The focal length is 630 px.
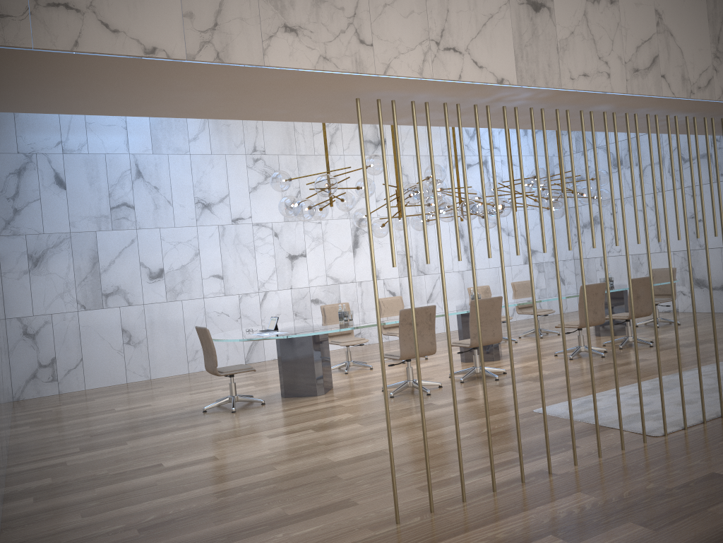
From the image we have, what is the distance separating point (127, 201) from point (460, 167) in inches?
274

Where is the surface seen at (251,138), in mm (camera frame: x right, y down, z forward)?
(-2009, -2406, 11381)

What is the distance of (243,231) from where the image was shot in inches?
443

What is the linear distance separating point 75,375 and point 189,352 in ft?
5.90

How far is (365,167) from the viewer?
11.8 ft

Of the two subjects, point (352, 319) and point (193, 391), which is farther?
point (193, 391)

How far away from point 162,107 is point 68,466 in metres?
3.56

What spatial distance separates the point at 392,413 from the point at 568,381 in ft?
7.91

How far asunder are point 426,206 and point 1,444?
5.37m

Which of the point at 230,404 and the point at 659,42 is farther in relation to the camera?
the point at 230,404

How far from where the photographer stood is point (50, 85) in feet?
9.94

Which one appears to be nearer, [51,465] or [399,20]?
[399,20]

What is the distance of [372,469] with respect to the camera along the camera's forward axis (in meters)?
4.61

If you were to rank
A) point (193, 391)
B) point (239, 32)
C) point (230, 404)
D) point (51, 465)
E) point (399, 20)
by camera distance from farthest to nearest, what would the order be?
point (193, 391) > point (230, 404) > point (51, 465) > point (399, 20) > point (239, 32)

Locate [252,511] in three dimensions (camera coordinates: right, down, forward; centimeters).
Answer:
(-70, 153, 400)

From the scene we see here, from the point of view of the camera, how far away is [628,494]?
370cm

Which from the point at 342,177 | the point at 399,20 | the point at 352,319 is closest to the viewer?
the point at 399,20

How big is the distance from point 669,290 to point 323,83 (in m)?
9.71

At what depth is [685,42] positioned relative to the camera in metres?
4.62

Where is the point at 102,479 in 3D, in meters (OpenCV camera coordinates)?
(-2.08, 1.66, 5.03)

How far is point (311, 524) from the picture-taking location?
3.70 metres

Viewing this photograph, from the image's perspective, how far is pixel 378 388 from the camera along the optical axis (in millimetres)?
7723

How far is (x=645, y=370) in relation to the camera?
730cm
